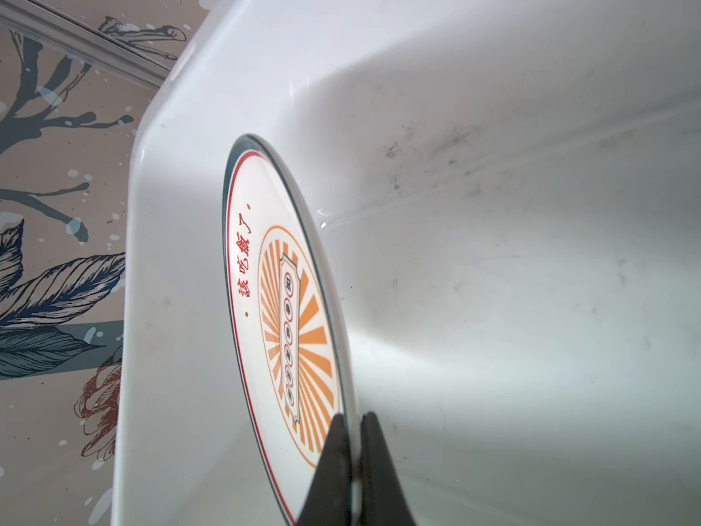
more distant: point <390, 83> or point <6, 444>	point <6, 444>
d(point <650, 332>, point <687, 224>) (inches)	1.9
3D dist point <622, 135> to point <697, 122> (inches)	1.0
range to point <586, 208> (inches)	6.2
